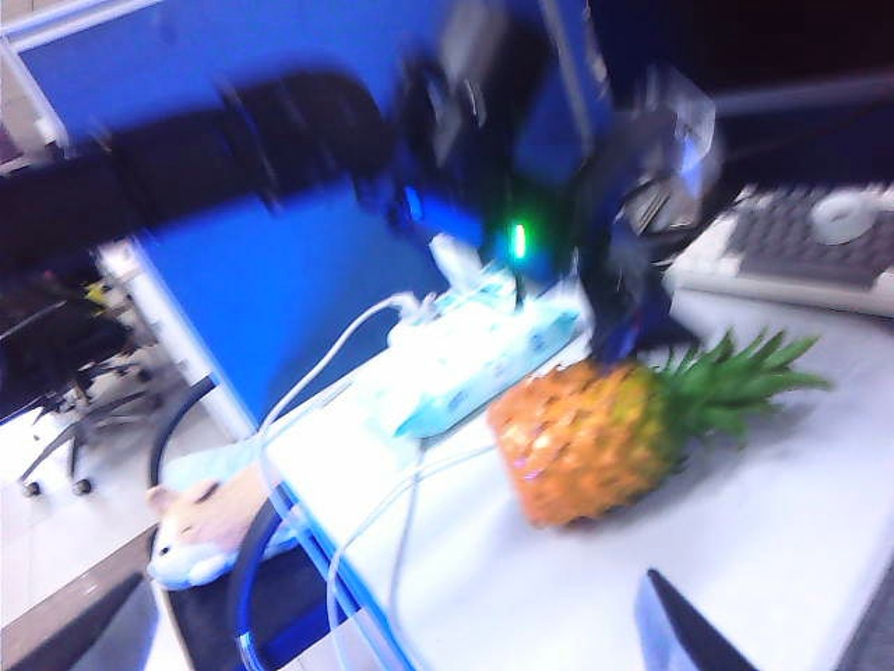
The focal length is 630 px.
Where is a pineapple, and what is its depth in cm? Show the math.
Pixel: (591, 436)
Edge pixels: (507, 465), (792, 370)
Span in pixels = √((792 - 507)² + (465 - 370)²) = 300 px
Physical span ≈ 20.5 cm
Distance = focal length · physical span / span in pixels = 630 · 20.5 / 300 = 43.0 cm
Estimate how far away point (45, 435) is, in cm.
312.0
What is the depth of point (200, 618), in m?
0.936
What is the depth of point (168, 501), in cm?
108.4
